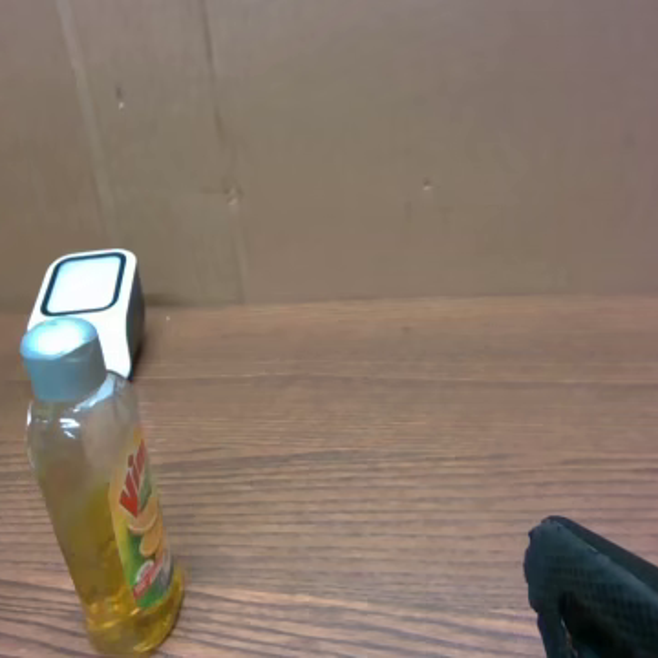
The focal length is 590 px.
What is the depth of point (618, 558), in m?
0.076
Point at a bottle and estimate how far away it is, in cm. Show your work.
Location: (86, 439)
Edges: (46, 500), (150, 472)
Apparent size = sqrt((150 - 46)**2 + (500 - 472)**2) = 108 px
True size ~ 4.5 cm
Depth = focal length * true size / apparent size = 590 * 4.5 / 108 = 24.6 cm
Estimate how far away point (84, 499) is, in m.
0.245
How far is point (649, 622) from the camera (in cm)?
6.8
